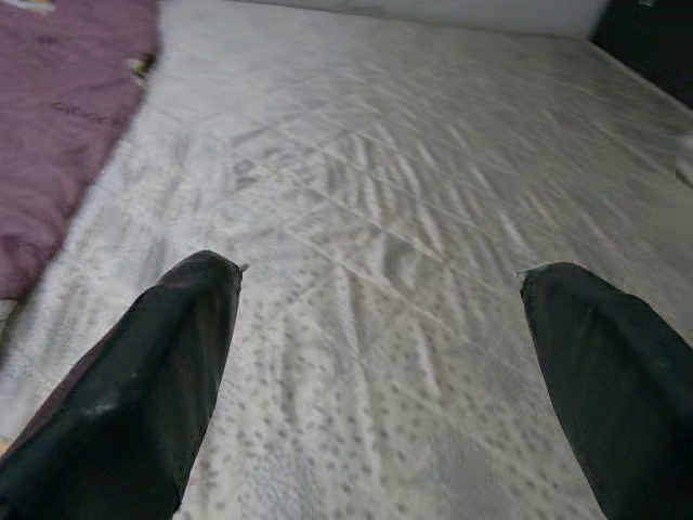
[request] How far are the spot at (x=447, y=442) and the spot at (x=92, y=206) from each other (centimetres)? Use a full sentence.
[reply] The segment joining the spot at (x=447, y=442) and the spot at (x=92, y=206) has a length of 49.2 cm.
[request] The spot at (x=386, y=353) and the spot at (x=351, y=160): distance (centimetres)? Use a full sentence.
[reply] A string stretched from the spot at (x=386, y=353) to the spot at (x=351, y=160) would measure 35.3 cm.
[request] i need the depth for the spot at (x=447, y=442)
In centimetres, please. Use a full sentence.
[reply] The spot at (x=447, y=442) lies at roughly 39.3 cm from the camera.
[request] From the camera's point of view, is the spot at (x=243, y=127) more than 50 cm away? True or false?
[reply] true
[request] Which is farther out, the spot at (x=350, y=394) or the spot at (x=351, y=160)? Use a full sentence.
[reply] Between the spot at (x=350, y=394) and the spot at (x=351, y=160), the greater distance from the camera belongs to the spot at (x=351, y=160).
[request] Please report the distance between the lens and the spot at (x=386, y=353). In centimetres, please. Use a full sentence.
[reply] The spot at (x=386, y=353) has a depth from the camera of 45.1 cm.
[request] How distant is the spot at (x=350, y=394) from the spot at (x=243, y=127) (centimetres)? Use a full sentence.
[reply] The estimated distance from the spot at (x=350, y=394) to the spot at (x=243, y=127) is 49.6 cm.
